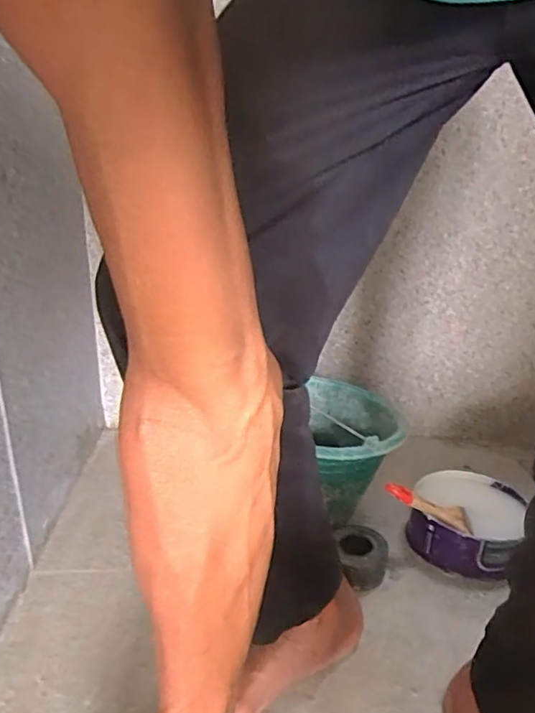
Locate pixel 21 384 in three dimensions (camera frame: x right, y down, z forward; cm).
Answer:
(-28.1, 3.9, 67.0)

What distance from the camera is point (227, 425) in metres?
0.276

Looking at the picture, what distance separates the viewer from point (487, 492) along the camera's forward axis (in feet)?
2.667

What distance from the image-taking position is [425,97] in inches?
13.78

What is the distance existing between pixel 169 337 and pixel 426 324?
0.851 meters

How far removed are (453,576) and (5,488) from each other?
22.30 inches

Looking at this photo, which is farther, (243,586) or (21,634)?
(21,634)

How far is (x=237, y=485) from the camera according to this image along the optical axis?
0.286 m

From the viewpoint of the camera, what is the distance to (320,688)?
53.1 centimetres

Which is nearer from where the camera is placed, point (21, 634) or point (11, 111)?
point (21, 634)

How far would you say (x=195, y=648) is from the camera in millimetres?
293

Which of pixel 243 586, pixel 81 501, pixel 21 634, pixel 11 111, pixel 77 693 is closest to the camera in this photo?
pixel 243 586

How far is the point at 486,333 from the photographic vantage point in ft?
3.382

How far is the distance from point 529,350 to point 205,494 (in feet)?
3.115

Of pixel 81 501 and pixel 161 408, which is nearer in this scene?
pixel 161 408

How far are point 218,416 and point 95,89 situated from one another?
0.467ft

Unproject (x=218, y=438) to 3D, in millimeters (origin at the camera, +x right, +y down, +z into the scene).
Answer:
(-24, 44, 280)

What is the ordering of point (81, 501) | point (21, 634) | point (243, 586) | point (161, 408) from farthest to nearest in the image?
point (81, 501) → point (21, 634) → point (243, 586) → point (161, 408)

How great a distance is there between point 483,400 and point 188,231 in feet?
3.254

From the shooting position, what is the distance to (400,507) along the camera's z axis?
0.891 meters

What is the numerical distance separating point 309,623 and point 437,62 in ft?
1.539

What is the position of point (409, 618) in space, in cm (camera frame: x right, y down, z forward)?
(17.7, 32.8, 63.1)

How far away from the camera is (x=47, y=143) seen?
768 millimetres
